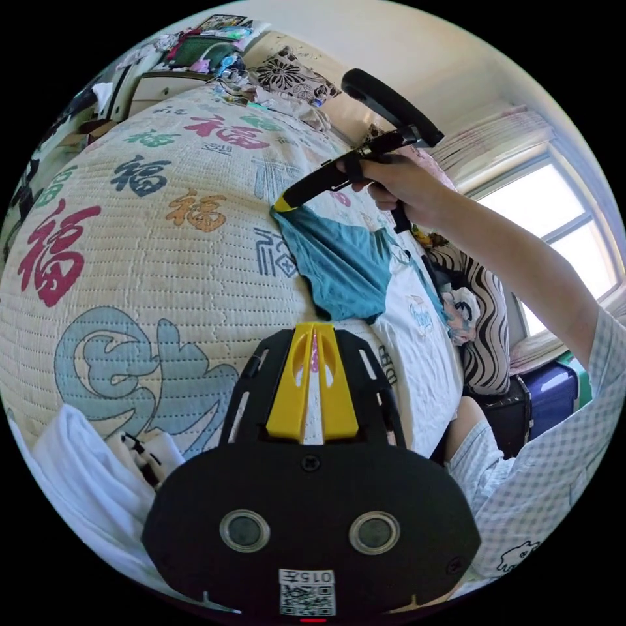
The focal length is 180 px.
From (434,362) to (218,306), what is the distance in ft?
1.648

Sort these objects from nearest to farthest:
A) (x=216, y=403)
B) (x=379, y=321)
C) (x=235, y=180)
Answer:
(x=216, y=403)
(x=235, y=180)
(x=379, y=321)

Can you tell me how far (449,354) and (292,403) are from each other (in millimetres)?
703

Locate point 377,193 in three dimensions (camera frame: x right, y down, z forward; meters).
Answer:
(0.071, -0.146, 0.177)

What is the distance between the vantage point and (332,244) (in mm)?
261

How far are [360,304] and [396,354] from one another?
11.8 cm

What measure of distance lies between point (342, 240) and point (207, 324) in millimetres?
241

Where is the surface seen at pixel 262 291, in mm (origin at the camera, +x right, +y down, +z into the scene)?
(-51, -26, 169)

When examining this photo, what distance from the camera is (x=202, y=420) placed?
106 millimetres

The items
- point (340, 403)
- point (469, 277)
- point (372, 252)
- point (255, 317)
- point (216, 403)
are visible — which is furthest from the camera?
point (469, 277)

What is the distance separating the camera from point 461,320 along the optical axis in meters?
0.716

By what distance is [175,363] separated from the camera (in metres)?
0.108

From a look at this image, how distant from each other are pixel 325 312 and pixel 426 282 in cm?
60.6

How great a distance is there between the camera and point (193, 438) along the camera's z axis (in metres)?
0.098

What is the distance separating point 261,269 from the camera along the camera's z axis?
176 mm

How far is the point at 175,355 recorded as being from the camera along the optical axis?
0.359ft

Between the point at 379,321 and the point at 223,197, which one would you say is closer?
the point at 223,197

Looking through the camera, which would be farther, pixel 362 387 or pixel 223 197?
pixel 223 197

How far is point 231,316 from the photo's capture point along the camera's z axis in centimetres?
14.3

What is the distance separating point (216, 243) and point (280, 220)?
97 mm

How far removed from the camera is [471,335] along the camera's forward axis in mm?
710

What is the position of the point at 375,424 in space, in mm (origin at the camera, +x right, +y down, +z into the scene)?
(22, 40, 61)
